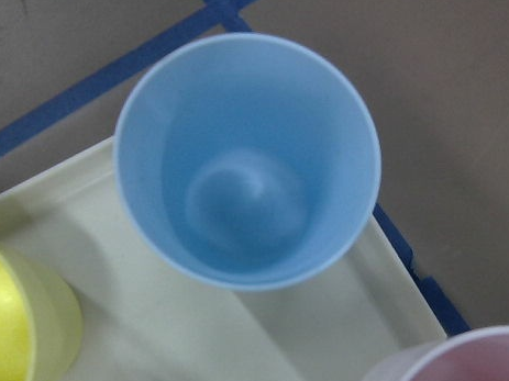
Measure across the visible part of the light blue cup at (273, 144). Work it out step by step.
Physical size ≈ 7.6 cm
Edges: (139, 229), (357, 93)
Apparent size = √((357 − 139)² + (229 − 93)²) = 257 px
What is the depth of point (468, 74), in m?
0.256
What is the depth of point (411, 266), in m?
0.244
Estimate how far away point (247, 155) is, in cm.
22.5
